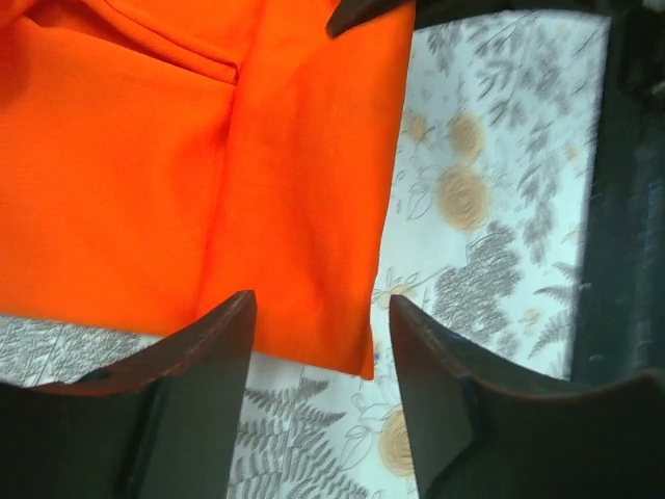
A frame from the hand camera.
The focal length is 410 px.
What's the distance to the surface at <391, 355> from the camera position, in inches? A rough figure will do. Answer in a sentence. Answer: The distance between the lens and the surface at <391, 355> is 9 inches.
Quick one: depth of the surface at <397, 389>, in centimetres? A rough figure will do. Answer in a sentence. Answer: The surface at <397, 389> lies at roughly 23 centimetres from the camera.
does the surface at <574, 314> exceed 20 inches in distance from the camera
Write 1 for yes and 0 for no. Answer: 0
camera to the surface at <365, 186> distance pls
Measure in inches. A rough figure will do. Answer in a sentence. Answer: From the viewpoint of this photo, the surface at <365, 186> is 7 inches away.
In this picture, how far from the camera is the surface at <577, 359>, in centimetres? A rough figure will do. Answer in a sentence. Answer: Looking through the camera, the surface at <577, 359> is about 28 centimetres away.
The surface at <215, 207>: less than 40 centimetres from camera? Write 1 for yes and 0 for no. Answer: 1
